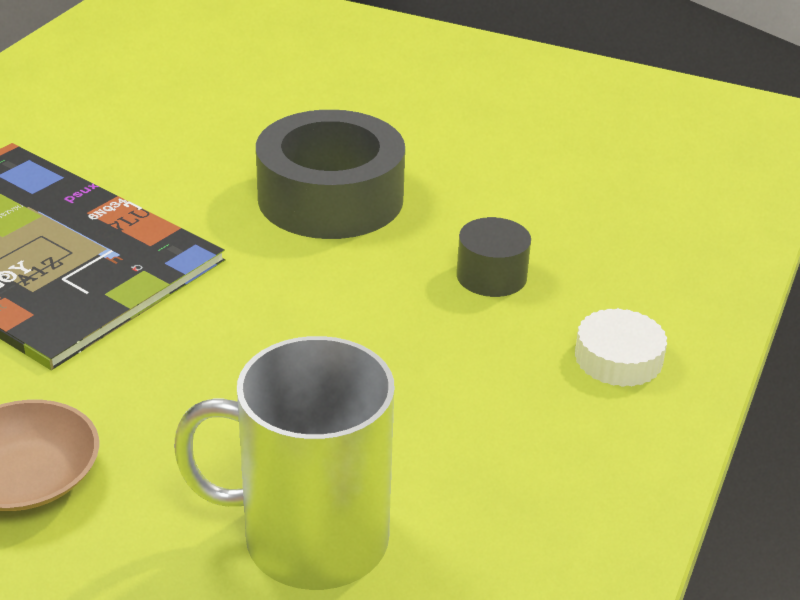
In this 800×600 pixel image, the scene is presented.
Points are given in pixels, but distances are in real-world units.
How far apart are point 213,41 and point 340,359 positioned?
0.621m

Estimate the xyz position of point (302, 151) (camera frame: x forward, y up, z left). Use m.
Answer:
(1.035, 0.118, 0.078)

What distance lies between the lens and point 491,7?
3423 mm

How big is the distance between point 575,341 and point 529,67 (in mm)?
412

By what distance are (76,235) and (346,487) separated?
0.387 m

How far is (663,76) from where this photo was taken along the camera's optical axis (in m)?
1.213

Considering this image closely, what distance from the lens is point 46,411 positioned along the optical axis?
793mm

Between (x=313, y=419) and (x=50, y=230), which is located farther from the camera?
(x=50, y=230)

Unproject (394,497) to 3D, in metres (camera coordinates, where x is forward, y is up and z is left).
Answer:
(0.766, -0.117, 0.003)

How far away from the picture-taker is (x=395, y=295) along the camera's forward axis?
0.926 meters

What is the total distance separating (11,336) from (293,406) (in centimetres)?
24.2

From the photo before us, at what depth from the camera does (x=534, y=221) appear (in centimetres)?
100.8

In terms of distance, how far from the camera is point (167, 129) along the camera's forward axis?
3.629 feet

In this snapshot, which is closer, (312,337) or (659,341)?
(312,337)

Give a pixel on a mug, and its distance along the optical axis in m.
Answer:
(306, 478), 0.657 m

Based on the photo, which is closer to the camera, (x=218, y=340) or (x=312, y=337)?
(x=312, y=337)

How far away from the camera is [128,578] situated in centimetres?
71.0

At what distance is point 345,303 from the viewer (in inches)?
36.08
